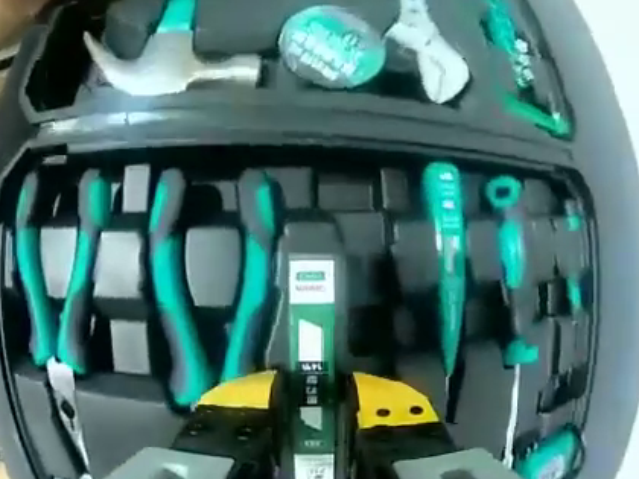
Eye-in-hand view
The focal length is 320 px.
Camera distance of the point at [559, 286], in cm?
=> It's 16 centimeters away.
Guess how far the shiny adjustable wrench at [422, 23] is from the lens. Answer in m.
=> It's about 0.16 meters away.
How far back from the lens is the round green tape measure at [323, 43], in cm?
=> Looks like 14 centimeters.
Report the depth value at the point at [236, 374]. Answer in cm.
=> Roughly 12 centimeters.
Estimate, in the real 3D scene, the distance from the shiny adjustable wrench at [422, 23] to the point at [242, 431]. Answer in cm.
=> About 22 centimeters, straight-line.
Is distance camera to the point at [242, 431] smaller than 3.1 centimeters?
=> No
